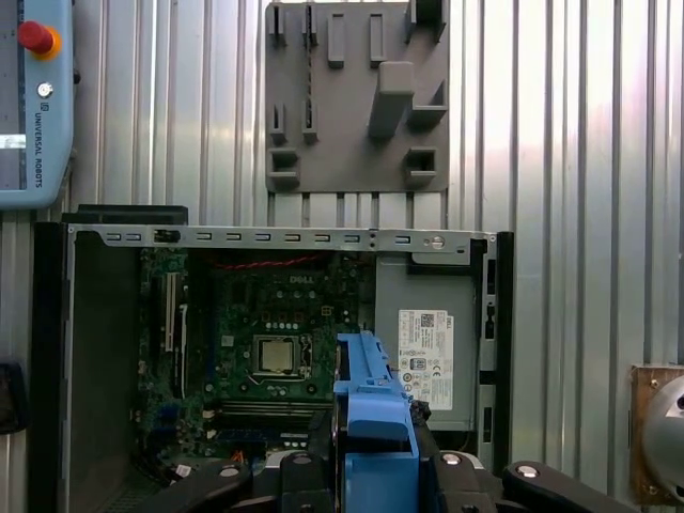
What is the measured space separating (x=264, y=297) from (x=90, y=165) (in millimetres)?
257

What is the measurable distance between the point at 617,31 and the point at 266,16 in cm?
40.5

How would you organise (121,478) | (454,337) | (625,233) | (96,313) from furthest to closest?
(625,233), (121,478), (96,313), (454,337)

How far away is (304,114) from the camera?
0.455 metres

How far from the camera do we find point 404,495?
11.7cm

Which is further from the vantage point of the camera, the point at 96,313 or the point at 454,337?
the point at 96,313

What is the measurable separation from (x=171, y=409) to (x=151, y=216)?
0.241 metres

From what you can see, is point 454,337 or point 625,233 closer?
point 454,337

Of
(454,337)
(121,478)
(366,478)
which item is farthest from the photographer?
(121,478)

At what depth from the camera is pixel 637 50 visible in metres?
0.486

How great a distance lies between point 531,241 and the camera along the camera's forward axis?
0.485m

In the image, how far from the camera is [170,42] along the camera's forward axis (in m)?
0.487

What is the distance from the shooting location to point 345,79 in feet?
1.578

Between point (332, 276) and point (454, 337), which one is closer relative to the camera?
point (454, 337)

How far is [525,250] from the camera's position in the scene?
19.10 inches

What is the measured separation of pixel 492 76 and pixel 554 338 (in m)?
0.311

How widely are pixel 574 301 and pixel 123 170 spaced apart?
21.38 inches

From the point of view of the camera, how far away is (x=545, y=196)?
486 mm

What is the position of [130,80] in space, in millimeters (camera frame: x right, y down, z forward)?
(-246, -210, 487)

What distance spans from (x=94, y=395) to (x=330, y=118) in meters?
0.365

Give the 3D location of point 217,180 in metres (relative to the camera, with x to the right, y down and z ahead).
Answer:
(-0.143, -0.093, 0.485)

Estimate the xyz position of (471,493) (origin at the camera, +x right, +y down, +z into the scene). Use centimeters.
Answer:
(2.9, 5.3, 9.5)

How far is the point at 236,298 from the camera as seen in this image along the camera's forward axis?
0.469 m
